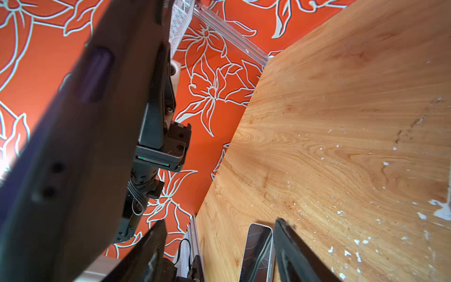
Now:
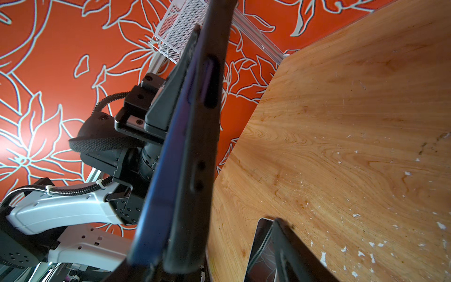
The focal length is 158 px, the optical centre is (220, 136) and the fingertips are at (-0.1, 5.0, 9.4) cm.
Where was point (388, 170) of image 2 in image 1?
[367, 162]
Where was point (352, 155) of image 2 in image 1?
[333, 150]
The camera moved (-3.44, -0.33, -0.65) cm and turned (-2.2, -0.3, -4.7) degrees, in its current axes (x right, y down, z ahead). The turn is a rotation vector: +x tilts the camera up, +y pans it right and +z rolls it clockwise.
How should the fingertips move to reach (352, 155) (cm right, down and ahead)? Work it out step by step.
Same point in image 1: (333, 150)
Lens distortion: small
With the camera's turn undone = (333, 150) rotated by (2.2, 0.3, 4.7) degrees = (333, 153)
Disparity in x = 333 - 352 = -19 px
Pixels from centre = 333 - 220 = 113 px
Depth = (focal length × move right - pixels from centre × move ahead) / disparity = (158 × (-3.44) - 113 × (-0.65)) / (-19) = (-543.52 - (-73.45)) / (-19) = -470.07 / (-19) = 24.7 cm
Right of the camera ≈ 20.6 cm
Down from the camera ≈ 2.8 cm
Offset = (right, down, depth) - fingertips = (20.6, 2.8, 24.7) - (-0.1, 5.0, 9.4) = (20.7, -2.2, 15.3) cm
Would closing now pinch that exact spot? no
